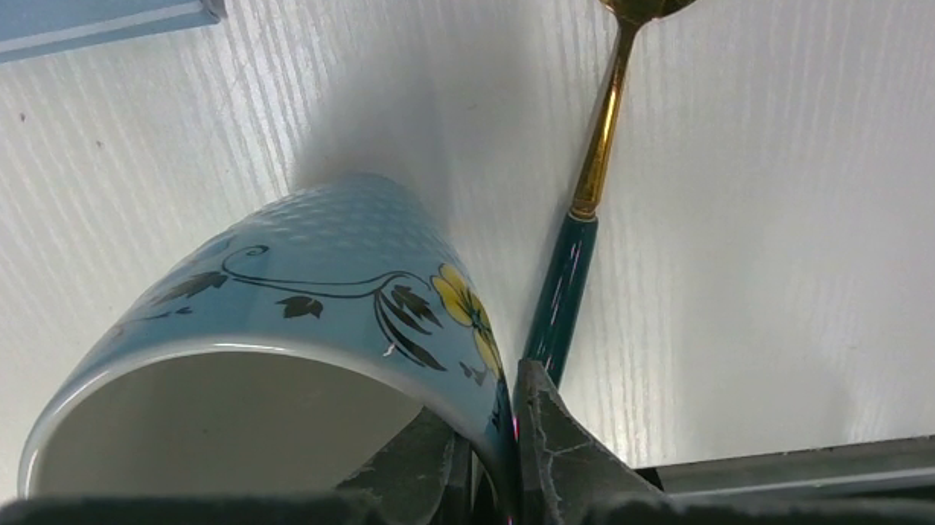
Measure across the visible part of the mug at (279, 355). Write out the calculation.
True span ≈ 6.5 cm
Edges: (123, 316), (510, 413)
Span in the image = sqrt((510 - 123)^2 + (413 - 316)^2) = 399 px
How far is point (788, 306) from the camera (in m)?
0.226
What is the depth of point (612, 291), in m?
0.221
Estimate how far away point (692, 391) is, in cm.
24.7
